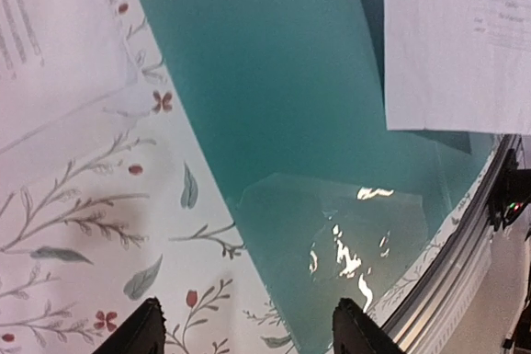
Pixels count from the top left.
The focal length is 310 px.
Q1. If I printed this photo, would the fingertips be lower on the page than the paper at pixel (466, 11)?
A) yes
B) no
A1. A

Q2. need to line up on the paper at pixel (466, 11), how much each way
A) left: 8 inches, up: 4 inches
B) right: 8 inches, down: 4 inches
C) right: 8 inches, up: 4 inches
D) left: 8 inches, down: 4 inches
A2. C

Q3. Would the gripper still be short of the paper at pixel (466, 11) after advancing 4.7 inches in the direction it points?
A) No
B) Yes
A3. B

